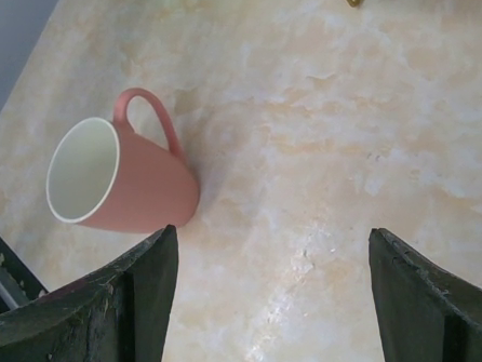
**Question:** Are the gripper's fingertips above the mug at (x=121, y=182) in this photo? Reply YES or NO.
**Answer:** NO

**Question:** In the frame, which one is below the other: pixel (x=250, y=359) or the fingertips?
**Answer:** pixel (x=250, y=359)

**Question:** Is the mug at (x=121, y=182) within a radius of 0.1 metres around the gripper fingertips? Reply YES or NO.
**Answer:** NO

